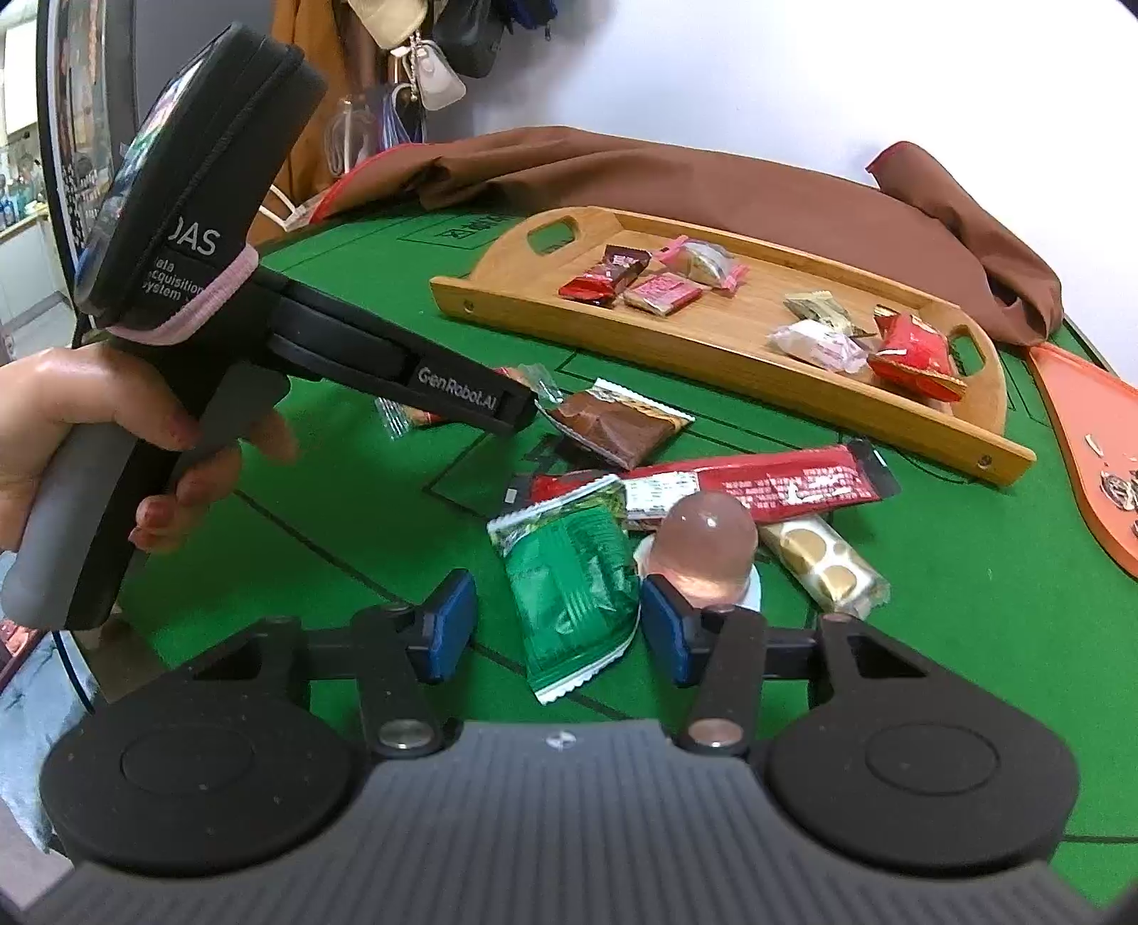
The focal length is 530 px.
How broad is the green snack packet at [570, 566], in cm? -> roughly 3.5 cm
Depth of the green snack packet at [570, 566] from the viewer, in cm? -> roughly 14.9 cm
